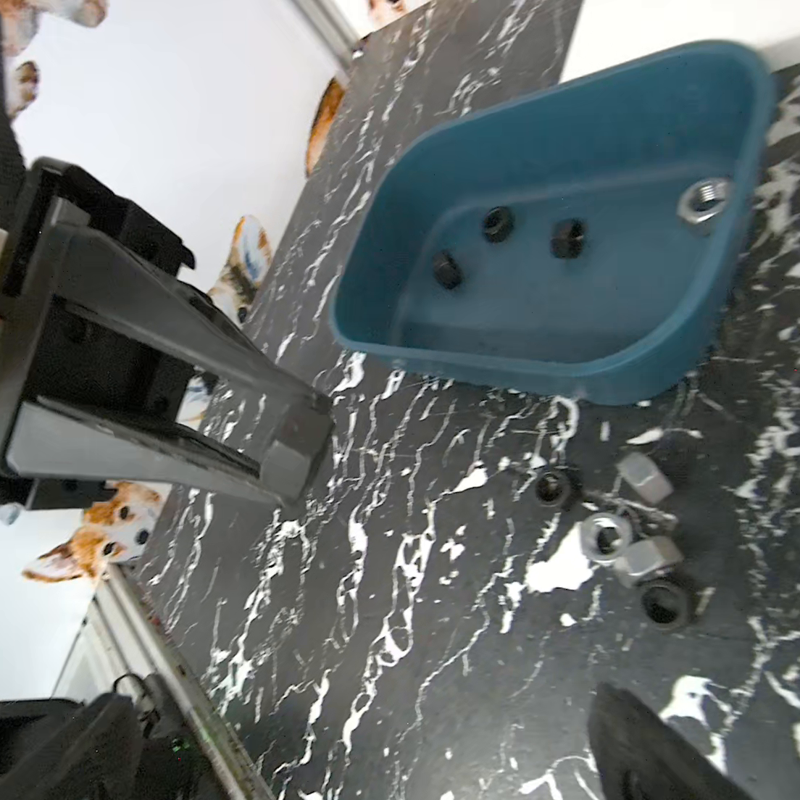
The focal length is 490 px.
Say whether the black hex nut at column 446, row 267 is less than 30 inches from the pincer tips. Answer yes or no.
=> Yes
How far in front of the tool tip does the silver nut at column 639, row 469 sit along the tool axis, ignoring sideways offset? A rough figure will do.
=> Approx. 13 centimeters
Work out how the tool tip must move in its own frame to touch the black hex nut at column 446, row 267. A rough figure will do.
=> Right by 6 centimeters, up by 3 centimeters, forward by 31 centimeters
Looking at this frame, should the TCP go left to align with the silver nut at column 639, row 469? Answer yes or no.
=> No
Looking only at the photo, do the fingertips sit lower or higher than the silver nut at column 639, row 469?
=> Lower
